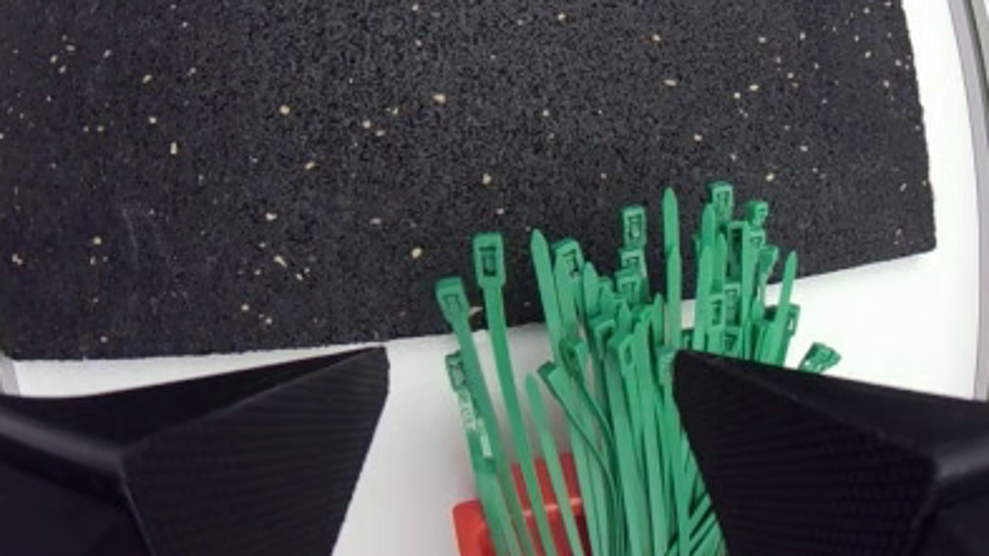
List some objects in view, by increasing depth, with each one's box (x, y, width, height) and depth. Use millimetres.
1. green cable tie: [528, 231, 38, 121], 176 mm
2. green cable tie: [614, 267, 30, 37], 190 mm
3. green cable tie: [737, 226, 28, 131], 192 mm
4. green cable tie: [619, 204, 28, 48], 196 mm

